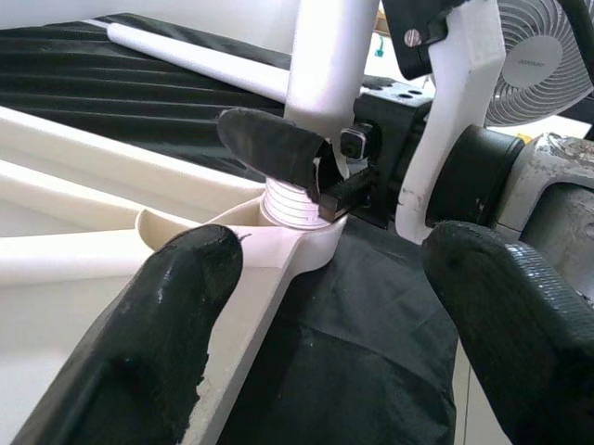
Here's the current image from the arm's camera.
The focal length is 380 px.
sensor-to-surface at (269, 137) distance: 155 millimetres
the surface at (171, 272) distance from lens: 70 millimetres
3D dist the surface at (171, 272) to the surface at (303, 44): 152 millimetres
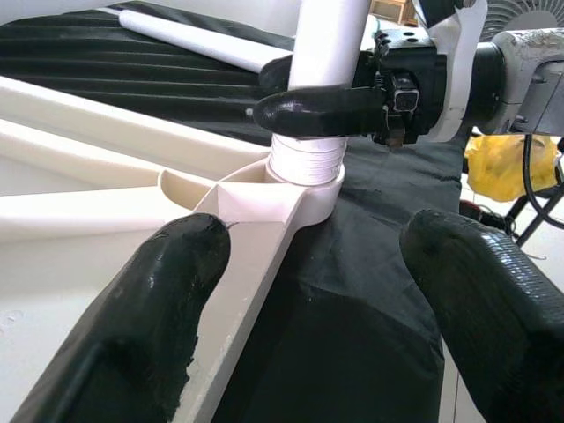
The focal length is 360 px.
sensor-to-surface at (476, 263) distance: 70 millimetres
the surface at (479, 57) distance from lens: 193 millimetres
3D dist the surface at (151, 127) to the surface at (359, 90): 174 millimetres
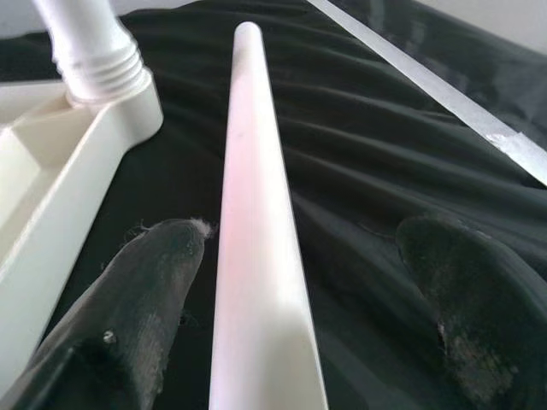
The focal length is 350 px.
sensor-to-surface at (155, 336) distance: 67 millimetres
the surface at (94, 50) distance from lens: 236 millimetres
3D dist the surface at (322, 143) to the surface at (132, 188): 145 millimetres
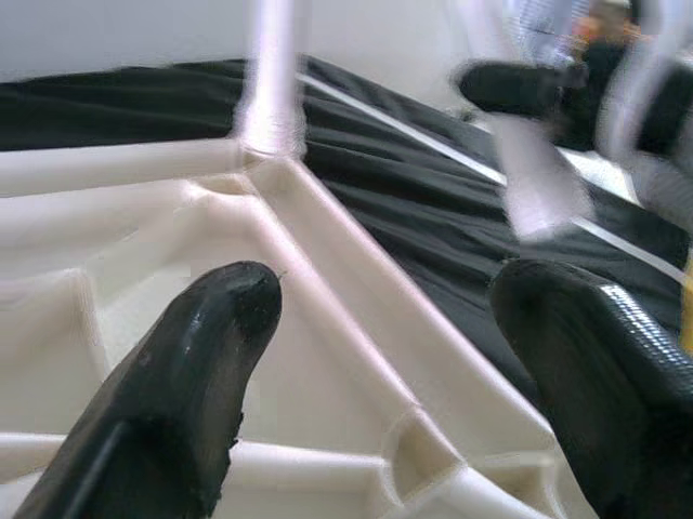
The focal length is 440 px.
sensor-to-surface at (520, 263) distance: 94 millimetres
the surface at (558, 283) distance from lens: 77 millimetres
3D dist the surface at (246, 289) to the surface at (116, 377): 27 millimetres
